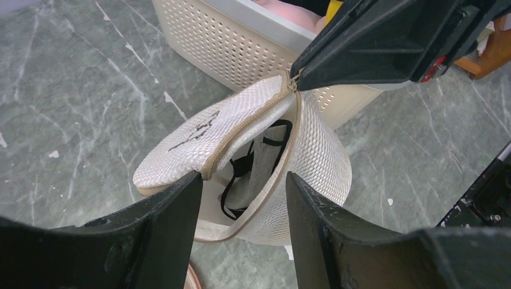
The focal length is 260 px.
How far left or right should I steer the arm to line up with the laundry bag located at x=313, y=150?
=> Right 1.9 inches
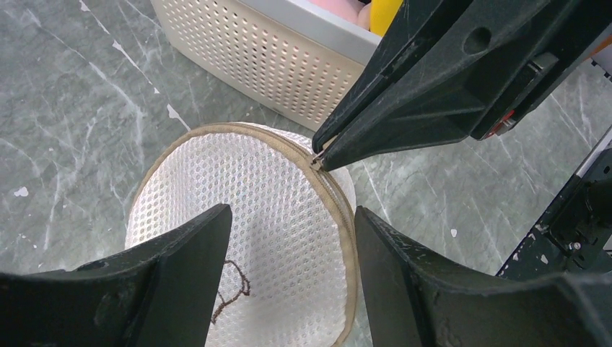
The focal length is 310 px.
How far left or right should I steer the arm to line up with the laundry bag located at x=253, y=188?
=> Left 0.9 inches
